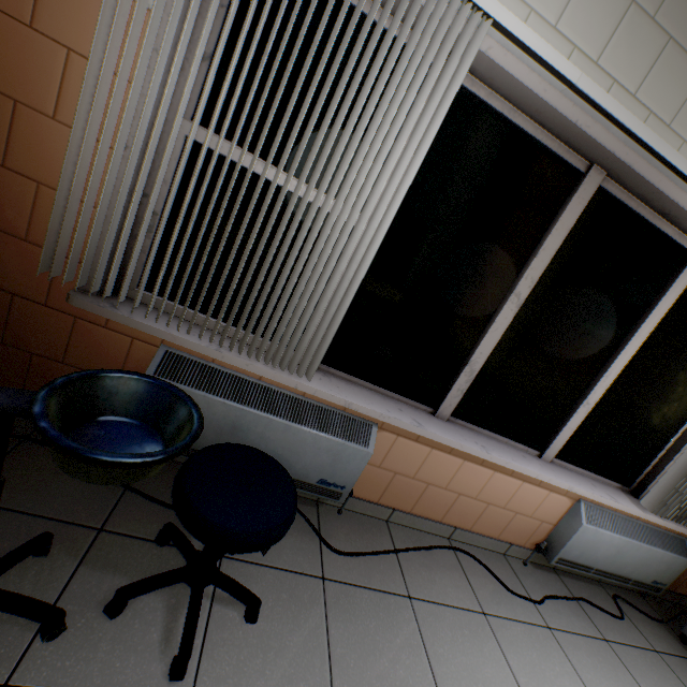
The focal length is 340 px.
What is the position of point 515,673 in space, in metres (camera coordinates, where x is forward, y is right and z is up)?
(1.68, 0.84, -1.62)

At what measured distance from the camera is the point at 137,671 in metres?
1.08

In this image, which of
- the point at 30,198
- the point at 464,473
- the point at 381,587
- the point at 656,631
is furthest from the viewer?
the point at 656,631

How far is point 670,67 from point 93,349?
295cm

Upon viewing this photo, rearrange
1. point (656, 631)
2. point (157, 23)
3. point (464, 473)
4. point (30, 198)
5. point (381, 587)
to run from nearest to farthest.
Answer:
point (157, 23), point (30, 198), point (381, 587), point (464, 473), point (656, 631)

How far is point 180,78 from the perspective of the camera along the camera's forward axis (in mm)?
1402

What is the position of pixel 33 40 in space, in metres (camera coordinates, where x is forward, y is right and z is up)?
(1.24, -1.11, 1.09)

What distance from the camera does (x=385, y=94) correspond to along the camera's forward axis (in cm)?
135

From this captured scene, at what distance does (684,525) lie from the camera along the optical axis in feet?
8.06

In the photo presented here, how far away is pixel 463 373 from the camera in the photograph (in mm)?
2113

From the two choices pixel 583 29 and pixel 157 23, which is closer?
pixel 157 23

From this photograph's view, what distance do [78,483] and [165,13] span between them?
6.27ft

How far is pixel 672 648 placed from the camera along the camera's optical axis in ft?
7.99

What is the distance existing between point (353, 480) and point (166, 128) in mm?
1924

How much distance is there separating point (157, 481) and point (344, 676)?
1.17m

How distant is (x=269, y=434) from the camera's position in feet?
5.77

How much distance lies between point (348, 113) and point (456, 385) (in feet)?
5.23

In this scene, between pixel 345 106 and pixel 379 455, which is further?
pixel 379 455

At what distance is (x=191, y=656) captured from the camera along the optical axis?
1.17m

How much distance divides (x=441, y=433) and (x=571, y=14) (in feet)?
6.60

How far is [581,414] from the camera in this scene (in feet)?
7.72

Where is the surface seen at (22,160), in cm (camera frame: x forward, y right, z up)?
(135, -126, 72)
